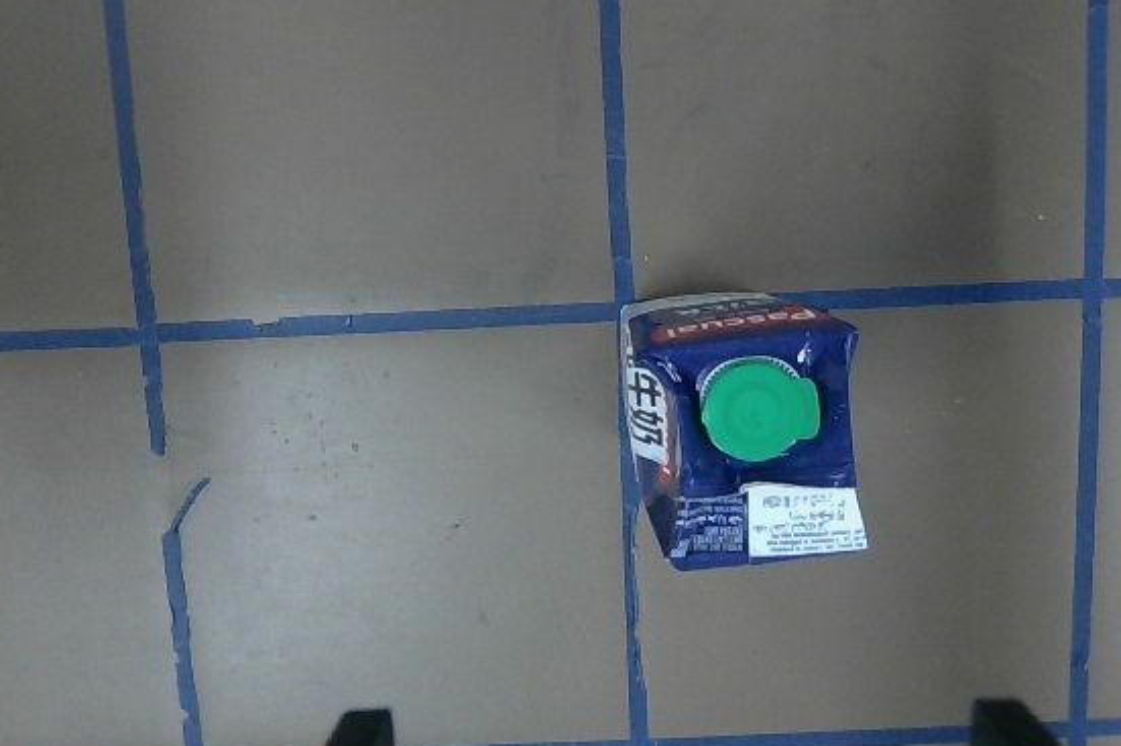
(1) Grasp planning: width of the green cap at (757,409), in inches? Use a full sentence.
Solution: Edge to edge, the green cap at (757,409) spans 1.4 inches.
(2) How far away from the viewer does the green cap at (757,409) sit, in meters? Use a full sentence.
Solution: The z-distance from the camera to the green cap at (757,409) is 0.292 meters.
